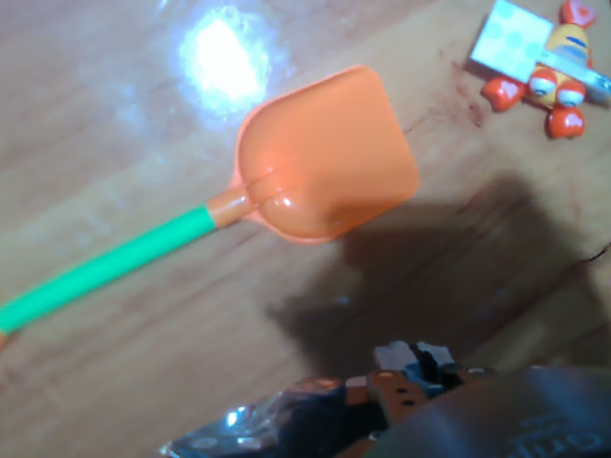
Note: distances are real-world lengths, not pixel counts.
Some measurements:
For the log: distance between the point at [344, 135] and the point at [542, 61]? 13.6 cm
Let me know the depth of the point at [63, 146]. 40.1 cm
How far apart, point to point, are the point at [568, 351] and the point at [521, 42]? 23.9 cm
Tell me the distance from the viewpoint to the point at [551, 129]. 40.7 cm
